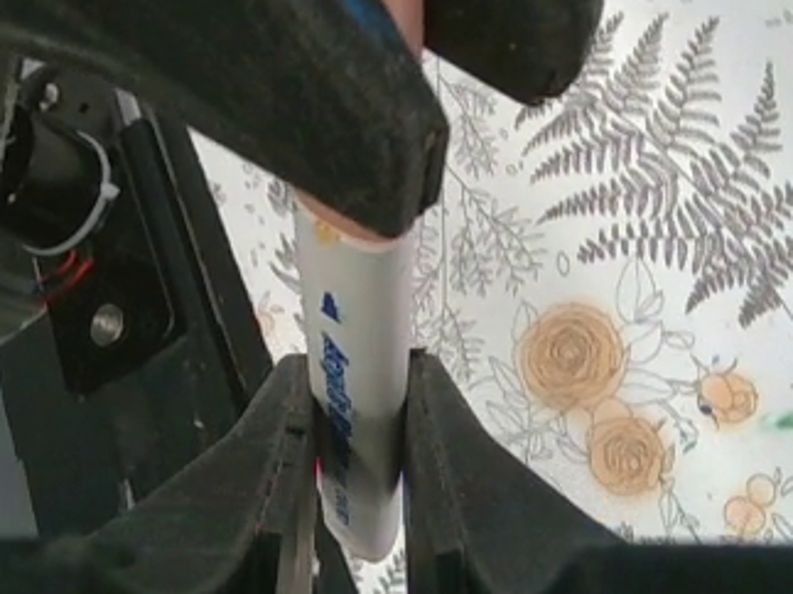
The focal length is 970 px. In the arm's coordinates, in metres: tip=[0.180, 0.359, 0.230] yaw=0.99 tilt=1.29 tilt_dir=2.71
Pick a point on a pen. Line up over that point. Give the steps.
Pen: at (354, 271)
Spot straight below the gripper: (665, 519)
Gap right in the picture ≈ 0.026 m (as if seen from straight overhead; perspective puts the point's pixel left of the landing spot)
Gap up in the picture ≈ -0.003 m
Picture right, in the arm's axes = (cos(yaw), sin(yaw)) = (cos(0.99), sin(0.99)) = (0.549, 0.836)
Picture up, in the arm's axes = (-sin(yaw), cos(yaw)) = (-0.836, 0.549)
Move = gap right · picture right + gap up · picture up = 0.026 · (0.549, 0.836) + (-0.003) · (-0.836, 0.549) = (0.017, 0.020) m
Goal = tip + move = (0.180, 0.359) + (0.017, 0.020) = (0.197, 0.379) m
Distance to move = √(0.017² + 0.020²) = 0.026 m
Lined up to begin with (within 0.02 m)? 0.026 ≥ 0.02, so no
